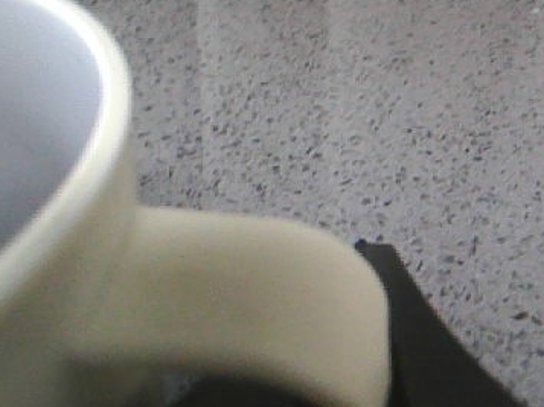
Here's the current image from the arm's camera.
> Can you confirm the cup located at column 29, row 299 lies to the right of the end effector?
no
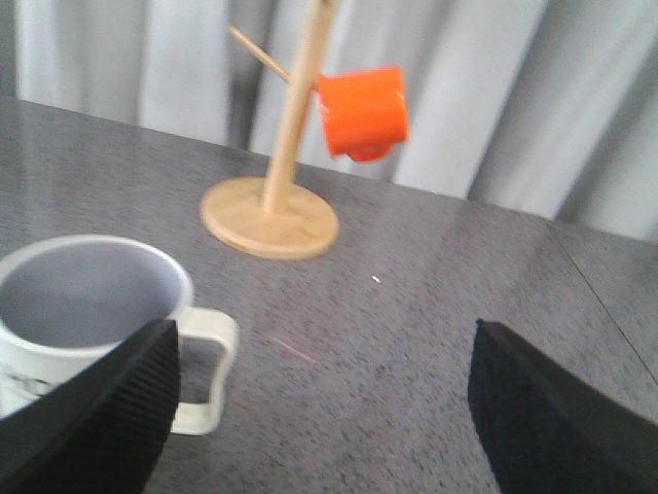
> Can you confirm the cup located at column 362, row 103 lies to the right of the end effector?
yes
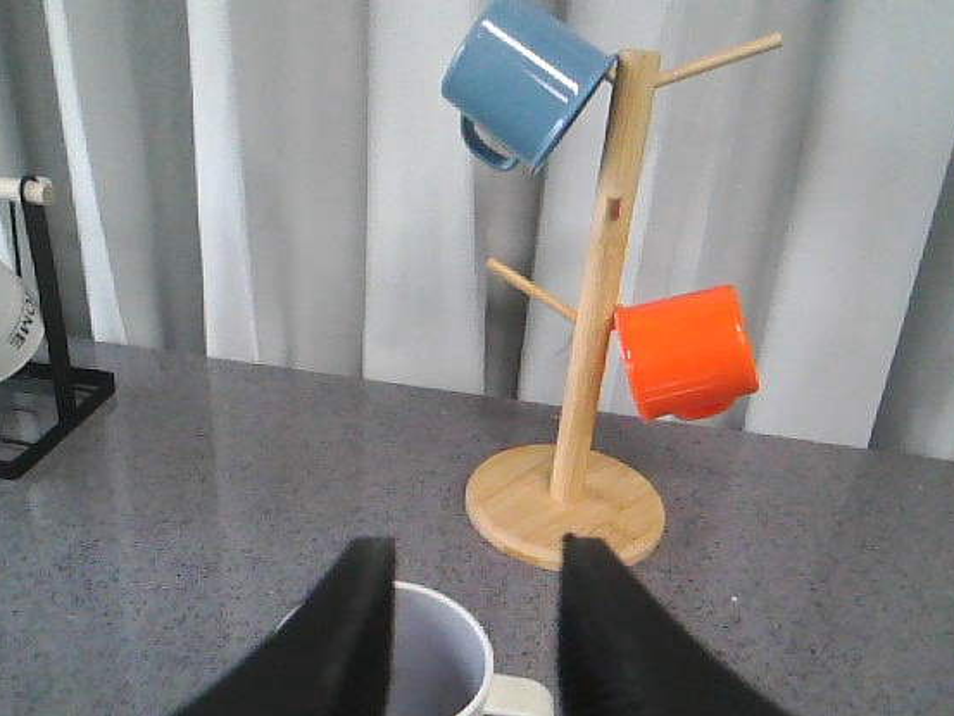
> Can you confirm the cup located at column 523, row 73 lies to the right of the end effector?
yes
